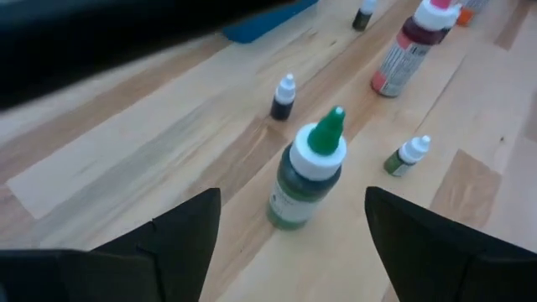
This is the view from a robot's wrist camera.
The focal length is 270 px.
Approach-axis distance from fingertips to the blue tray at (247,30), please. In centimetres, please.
Around 24.2 cm to go.
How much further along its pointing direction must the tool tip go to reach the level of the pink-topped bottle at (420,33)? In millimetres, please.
Close to 167 mm.
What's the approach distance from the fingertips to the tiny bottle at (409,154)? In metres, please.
Still 0.117 m.
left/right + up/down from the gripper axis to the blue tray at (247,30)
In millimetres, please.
The in-plane displacement from the gripper axis to the blue tray at (247,30) amounts to 37 mm to the left and 82 mm up.
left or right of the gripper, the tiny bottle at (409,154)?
Right for the tiny bottle at (409,154).
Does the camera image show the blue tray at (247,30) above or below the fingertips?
In the camera image, the blue tray at (247,30) is above the fingertips.
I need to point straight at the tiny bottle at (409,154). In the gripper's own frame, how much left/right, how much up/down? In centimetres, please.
Move 10.6 cm to the right and 2.2 cm down.
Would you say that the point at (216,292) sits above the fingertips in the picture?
No.
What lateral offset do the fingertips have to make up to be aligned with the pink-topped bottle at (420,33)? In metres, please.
Roughly 0.124 m to the right.
